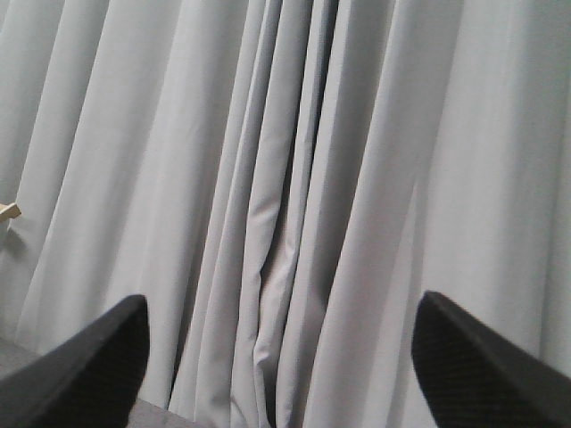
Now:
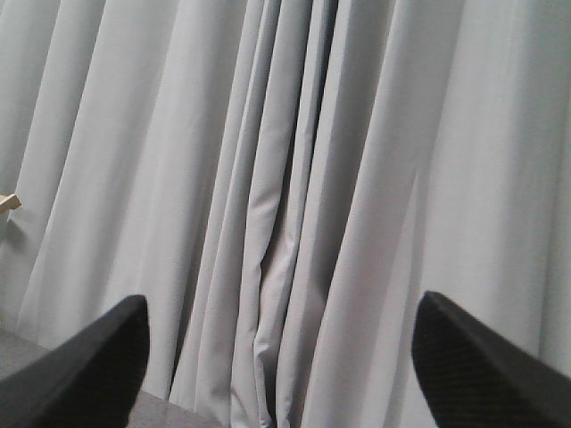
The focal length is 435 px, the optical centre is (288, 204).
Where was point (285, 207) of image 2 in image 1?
[284, 215]
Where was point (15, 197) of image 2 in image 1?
[15, 206]
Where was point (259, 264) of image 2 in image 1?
[259, 271]
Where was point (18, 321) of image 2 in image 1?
[17, 330]
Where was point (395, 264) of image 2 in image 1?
[395, 271]
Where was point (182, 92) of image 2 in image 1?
[182, 101]
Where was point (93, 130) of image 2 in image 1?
[94, 139]
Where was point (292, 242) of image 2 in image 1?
[292, 250]
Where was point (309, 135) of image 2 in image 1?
[308, 144]
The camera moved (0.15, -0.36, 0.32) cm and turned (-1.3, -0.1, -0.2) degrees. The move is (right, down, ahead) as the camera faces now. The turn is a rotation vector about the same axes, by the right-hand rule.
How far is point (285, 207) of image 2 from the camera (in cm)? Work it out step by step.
In image 1: (284, 215)
Lens distortion: small
Without the rotation = (284, 215) rotated by (1.3, 0.1, 0.2) degrees = (285, 205)
Shift in y = 205 − 207 = -2 px, too small to triangulate
Estimated depth ≈ 67.7 cm
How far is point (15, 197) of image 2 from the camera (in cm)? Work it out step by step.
In image 1: (15, 206)
Lens distortion: small
Without the rotation = (15, 206) rotated by (1.3, 0.1, 0.2) degrees = (16, 195)
Shift in y = 195 − 197 = -2 px, too small to triangulate
Estimated depth ≈ 82.4 cm
